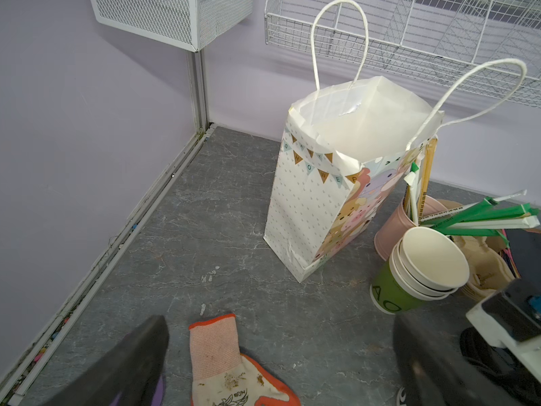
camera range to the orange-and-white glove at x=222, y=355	31.8 cm.
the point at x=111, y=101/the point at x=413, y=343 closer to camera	The point at x=413, y=343.
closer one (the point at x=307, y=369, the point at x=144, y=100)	The point at x=307, y=369.
